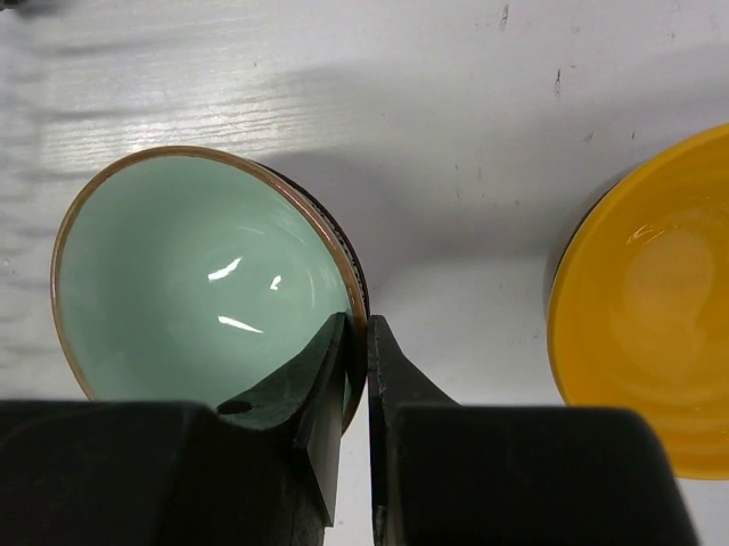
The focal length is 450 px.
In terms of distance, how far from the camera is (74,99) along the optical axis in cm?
20.5

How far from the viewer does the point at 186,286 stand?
18.9 centimetres

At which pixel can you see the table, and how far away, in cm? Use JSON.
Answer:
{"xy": [456, 148], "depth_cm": 20.5}

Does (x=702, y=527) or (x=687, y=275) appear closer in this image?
(x=687, y=275)

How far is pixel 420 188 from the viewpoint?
0.691 feet

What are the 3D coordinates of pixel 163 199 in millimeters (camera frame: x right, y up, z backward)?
(-77, 26, -163)

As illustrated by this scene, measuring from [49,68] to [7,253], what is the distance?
9.6 cm

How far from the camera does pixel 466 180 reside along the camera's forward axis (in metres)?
0.21

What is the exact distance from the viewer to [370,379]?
9.2 cm

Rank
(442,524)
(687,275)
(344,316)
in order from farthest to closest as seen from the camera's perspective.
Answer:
(687,275) > (344,316) > (442,524)

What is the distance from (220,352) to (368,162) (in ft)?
0.36

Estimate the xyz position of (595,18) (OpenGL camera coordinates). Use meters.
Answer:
(0.094, 0.107, -0.188)

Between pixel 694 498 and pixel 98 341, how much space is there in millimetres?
312

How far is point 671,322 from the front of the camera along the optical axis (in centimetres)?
19.6

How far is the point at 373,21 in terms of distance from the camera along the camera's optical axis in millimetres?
191

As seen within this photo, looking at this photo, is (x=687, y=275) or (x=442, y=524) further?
(x=687, y=275)

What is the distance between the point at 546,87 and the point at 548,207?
0.05m

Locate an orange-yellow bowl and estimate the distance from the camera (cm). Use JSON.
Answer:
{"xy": [649, 296], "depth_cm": 19.5}

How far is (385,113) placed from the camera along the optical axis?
202mm
